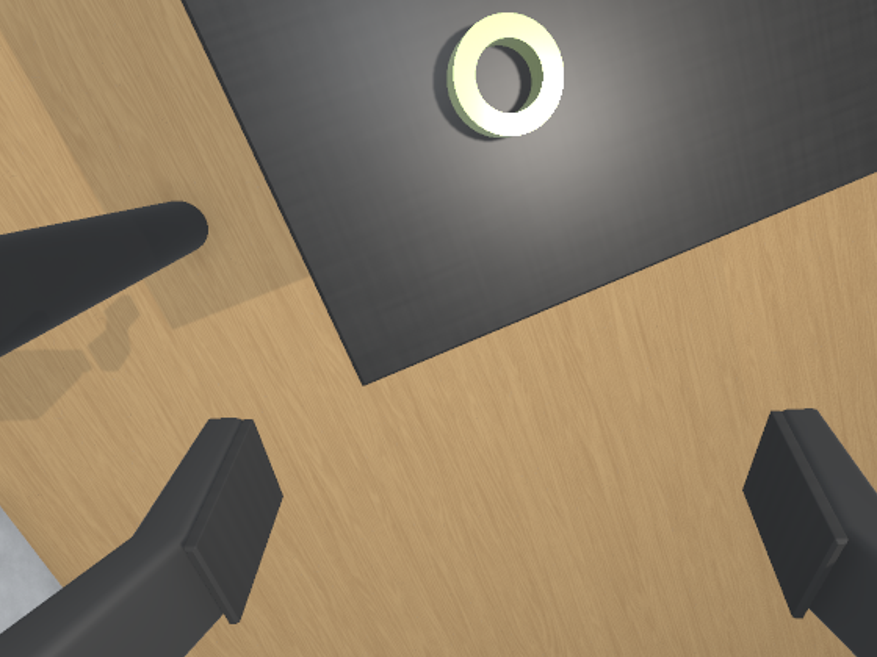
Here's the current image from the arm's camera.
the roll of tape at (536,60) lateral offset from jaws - Right by 15 mm.
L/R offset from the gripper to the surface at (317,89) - Left by 85 mm.
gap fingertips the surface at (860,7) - 357 mm.
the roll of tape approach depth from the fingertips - 233 mm.
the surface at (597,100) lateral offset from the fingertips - Right by 48 mm.
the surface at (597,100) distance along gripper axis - 248 mm.
